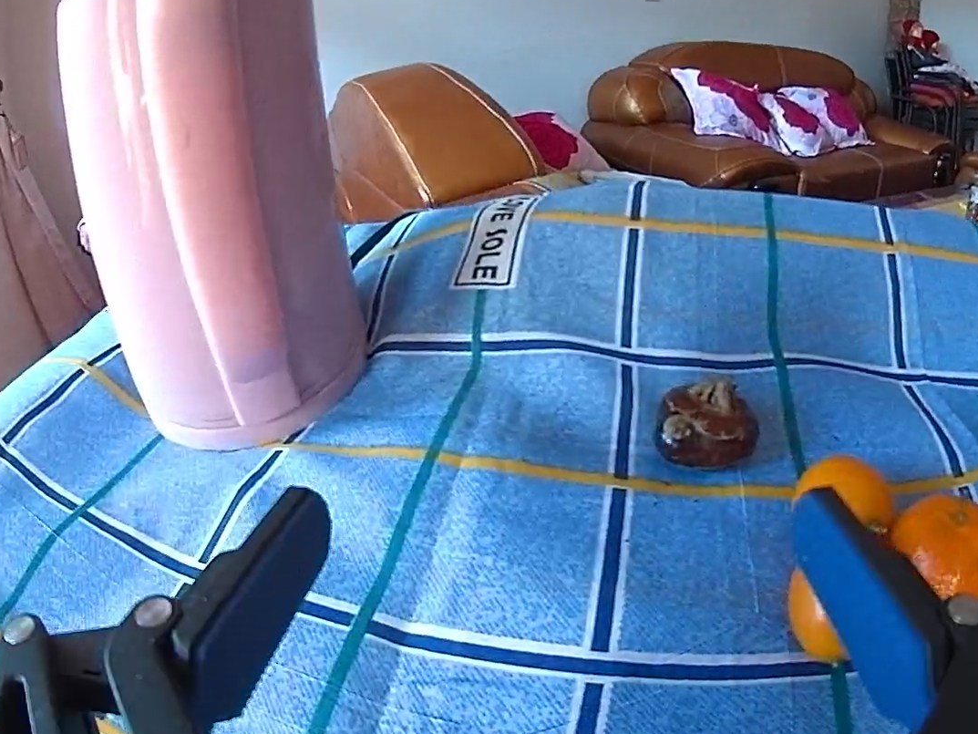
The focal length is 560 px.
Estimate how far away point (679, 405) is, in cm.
22.4
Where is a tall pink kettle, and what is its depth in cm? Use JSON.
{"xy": [206, 185], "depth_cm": 13.2}
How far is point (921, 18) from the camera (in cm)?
317.4
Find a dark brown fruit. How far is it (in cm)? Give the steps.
Location: (707, 424)
Edge pixels: (707, 380), (707, 470)
Size in pixels = 470 − 380 = 90 px
Actual size ≈ 3.7 cm
Distance = focal length × actual size ÷ size in pixels = 560 × 3.7 ÷ 90 = 23.0 cm
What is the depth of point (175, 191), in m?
0.128
